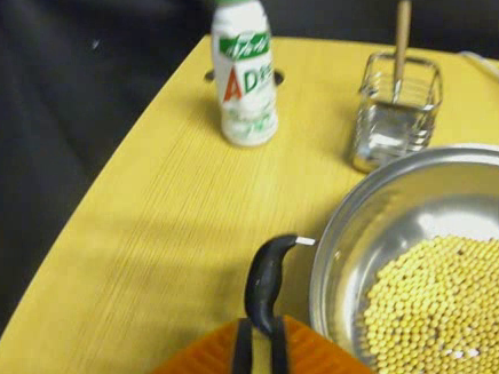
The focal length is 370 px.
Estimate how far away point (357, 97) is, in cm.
46.9
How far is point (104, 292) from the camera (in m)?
0.264
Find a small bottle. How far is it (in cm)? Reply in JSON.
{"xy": [242, 25], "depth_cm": 30.5}
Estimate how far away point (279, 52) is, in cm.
57.8
